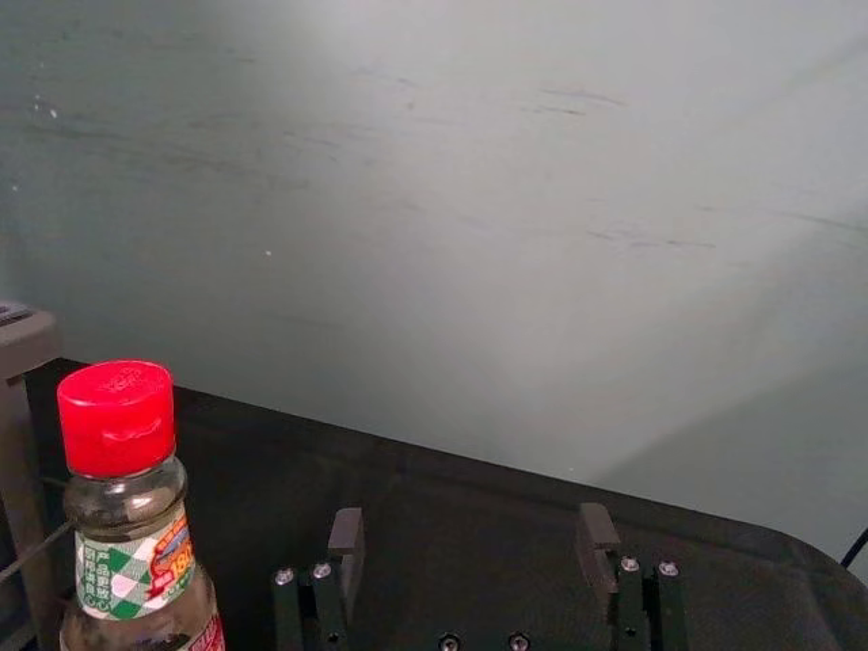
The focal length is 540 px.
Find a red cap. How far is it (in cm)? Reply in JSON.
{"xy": [115, 403], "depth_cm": 14.8}
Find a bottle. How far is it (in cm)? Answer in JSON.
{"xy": [143, 589], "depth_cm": 16.9}
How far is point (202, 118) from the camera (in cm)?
68.7
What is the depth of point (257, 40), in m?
0.637
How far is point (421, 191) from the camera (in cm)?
66.2
